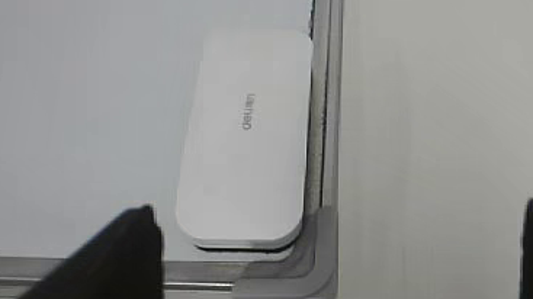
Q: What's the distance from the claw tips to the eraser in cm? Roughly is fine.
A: My estimate: 24 cm.
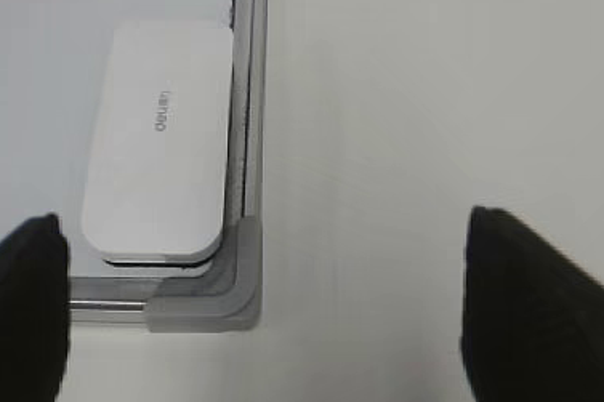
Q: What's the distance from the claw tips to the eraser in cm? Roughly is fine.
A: My estimate: 24 cm.
